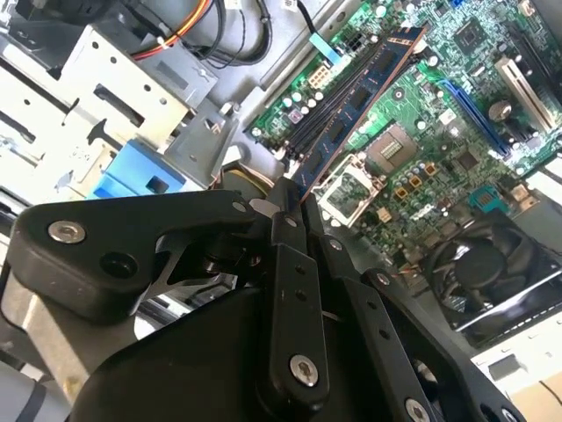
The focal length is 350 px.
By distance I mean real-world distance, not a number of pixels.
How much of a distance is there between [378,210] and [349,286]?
1.005 feet

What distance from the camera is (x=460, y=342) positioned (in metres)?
0.294

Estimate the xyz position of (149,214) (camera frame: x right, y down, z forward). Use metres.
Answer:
(-0.032, 0.001, 0.085)

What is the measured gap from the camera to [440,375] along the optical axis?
0.288 ft

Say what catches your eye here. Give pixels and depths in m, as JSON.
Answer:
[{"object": "ram", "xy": [356, 101], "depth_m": 0.146}]

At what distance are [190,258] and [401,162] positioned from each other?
300 mm

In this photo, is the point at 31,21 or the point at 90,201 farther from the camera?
the point at 31,21

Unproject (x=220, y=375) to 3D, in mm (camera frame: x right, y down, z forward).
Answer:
(-11, 30, 62)

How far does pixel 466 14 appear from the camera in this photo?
0.954 feet

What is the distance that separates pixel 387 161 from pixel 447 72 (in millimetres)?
96

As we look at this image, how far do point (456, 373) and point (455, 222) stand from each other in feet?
1.129

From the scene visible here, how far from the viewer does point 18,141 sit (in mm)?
200

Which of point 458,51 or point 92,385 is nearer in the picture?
point 92,385

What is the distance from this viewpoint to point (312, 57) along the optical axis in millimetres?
316

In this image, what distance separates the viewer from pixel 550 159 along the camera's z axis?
353 mm

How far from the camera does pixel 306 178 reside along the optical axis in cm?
15.3

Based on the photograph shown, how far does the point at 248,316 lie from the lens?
0.079 meters

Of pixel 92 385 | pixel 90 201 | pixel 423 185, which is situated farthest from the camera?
pixel 423 185
